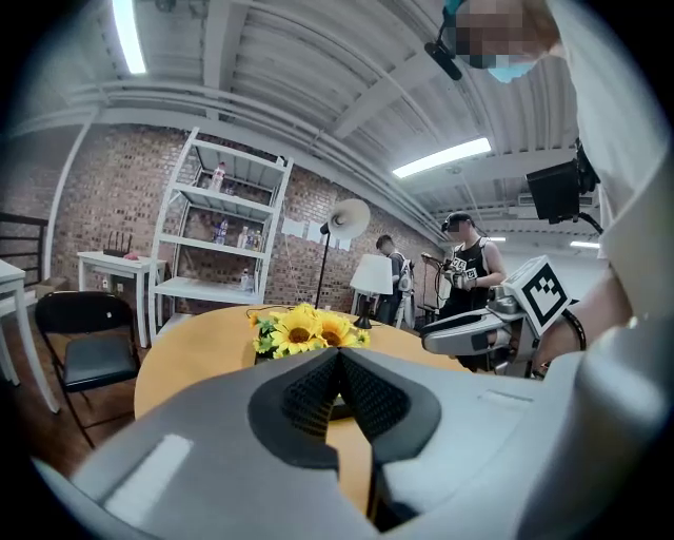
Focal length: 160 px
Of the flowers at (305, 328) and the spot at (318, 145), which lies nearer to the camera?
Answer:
the flowers at (305, 328)
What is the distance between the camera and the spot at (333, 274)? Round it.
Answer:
2.5 m
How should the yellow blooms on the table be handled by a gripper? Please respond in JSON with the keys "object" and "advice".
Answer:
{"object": "yellow flowers", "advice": "Grip gently by the stems or base, and avoid crushing the petals."}
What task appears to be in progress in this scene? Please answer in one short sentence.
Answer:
A person appears to be using a hand-held gripper at a round table, possibly to handle or arrange the flowers.
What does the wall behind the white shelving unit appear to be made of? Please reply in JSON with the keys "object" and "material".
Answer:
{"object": "wall", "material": "brick"}
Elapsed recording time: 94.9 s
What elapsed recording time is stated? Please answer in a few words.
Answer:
94.9 seconds
